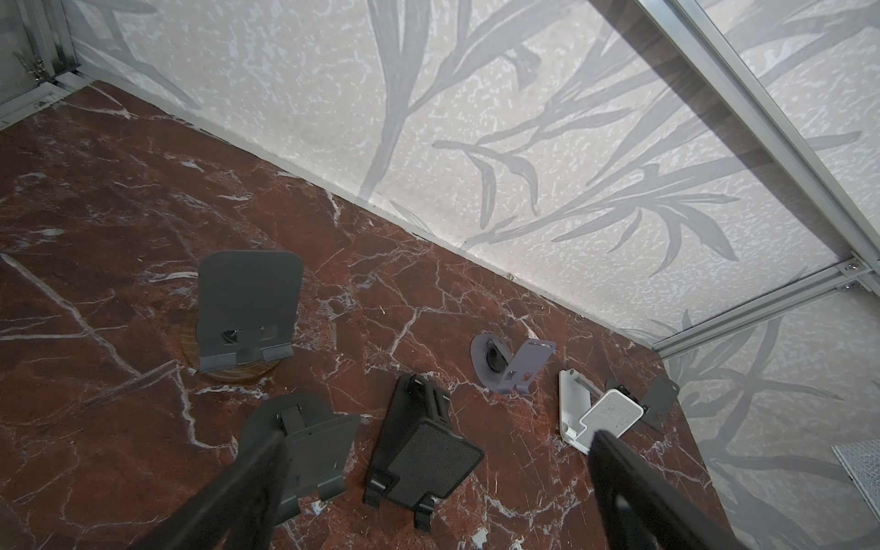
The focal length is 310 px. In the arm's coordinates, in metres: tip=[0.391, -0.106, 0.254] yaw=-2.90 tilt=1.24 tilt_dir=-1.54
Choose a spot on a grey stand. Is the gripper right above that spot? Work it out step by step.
Grey stand: at (524, 367)
Going straight down, the gripper lands at: (289, 517)
Gap right in the picture ≈ 0.240 m
Gap up in the picture ≈ 0.154 m
Picture right, in the arm's axes = (cos(yaw), sin(yaw)) = (cos(-2.90), sin(-2.90)) = (-0.971, -0.239)
Picture up, in the arm's axes = (-sin(yaw), cos(yaw)) = (0.239, -0.971)
Move = gap right * picture right + gap up * picture up = 0.240 * (-0.971, -0.239) + 0.154 * (0.239, -0.971) = (-0.196, -0.207) m
Target = tip + move = (0.391, -0.106) + (-0.196, -0.207) = (0.195, -0.313) m
Distance to move = sqrt((-0.196)^2 + (-0.207)^2) = 0.285 m
Lined up (within 0.02 m)? 0.285 >= 0.02, so no
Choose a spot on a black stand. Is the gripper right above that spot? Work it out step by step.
Black stand: at (423, 461)
Going straight down, the gripper lands at: (289, 517)
Gap right in the picture ≈ 0.092 m
Gap up in the picture ≈ 0.038 m
Picture right, in the arm's axes = (cos(yaw), sin(yaw)) = (cos(-2.90), sin(-2.90)) = (-0.971, -0.239)
Picture up, in the arm's axes = (-sin(yaw), cos(yaw)) = (0.239, -0.971)
Move = gap right * picture right + gap up * picture up = 0.092 * (-0.971, -0.239) + 0.038 * (0.239, -0.971) = (-0.080, -0.059) m
Target = tip + move = (0.391, -0.106) + (-0.080, -0.059) = (0.311, -0.165) m
Distance to move = sqrt((-0.080)^2 + (-0.059)^2) = 0.099 m
Lined up (within 0.02 m)? 0.099 >= 0.02, so no
